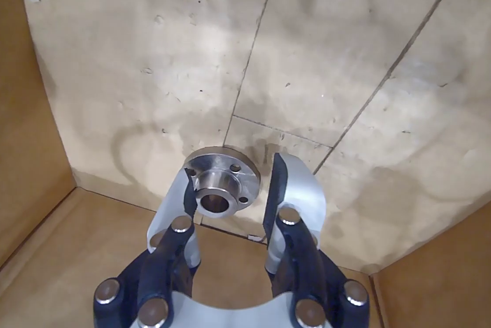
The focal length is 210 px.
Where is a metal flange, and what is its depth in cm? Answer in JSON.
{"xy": [226, 178], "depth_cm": 13.7}
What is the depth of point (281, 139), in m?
0.13
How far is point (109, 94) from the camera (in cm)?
12.5
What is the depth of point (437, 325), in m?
0.13
